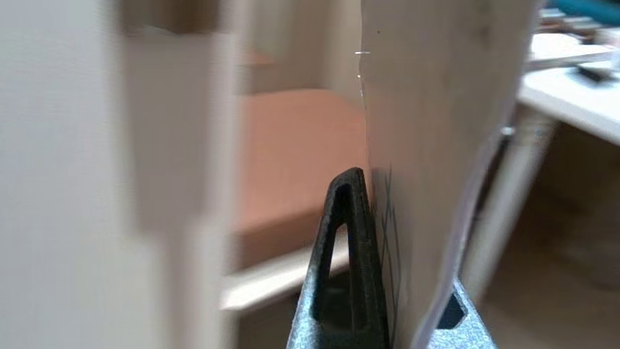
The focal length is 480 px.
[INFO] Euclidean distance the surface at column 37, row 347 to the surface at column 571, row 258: 63.7 inches
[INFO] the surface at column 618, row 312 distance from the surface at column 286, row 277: 46.1 inches
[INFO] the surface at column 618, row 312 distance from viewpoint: 54.2 inches
